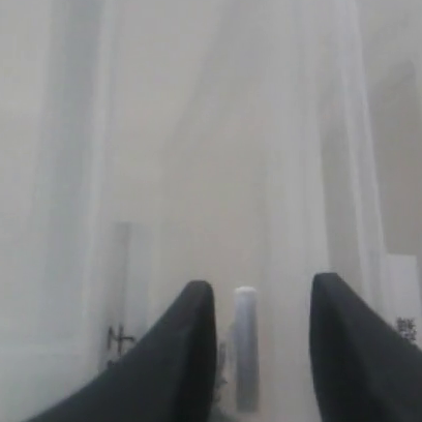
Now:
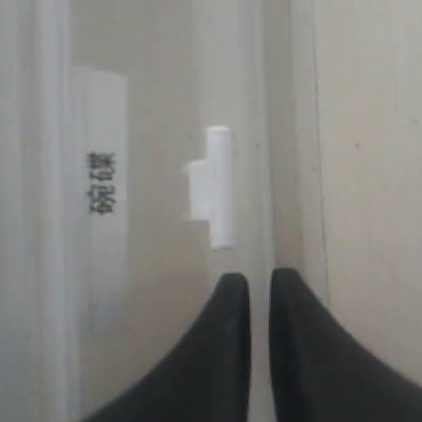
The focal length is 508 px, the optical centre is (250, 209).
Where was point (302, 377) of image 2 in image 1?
on the gripper
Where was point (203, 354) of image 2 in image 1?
on the gripper
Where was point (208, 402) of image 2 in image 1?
on the gripper
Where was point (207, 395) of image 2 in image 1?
on the gripper
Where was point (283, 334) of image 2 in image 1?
on the gripper
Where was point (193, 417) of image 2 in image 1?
on the gripper
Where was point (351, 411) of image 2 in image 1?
on the gripper
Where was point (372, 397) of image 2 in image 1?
on the gripper
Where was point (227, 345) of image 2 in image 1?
on the gripper
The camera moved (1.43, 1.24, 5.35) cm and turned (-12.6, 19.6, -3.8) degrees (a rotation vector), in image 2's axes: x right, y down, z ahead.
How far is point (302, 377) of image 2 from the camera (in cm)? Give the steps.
In image 1: it moves with the camera, so can't triangulate
Depth by eye ≈ 7.6 cm
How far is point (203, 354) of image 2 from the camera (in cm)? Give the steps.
In image 1: it moves with the camera, so can't triangulate
Depth by eye ≈ 8.4 cm
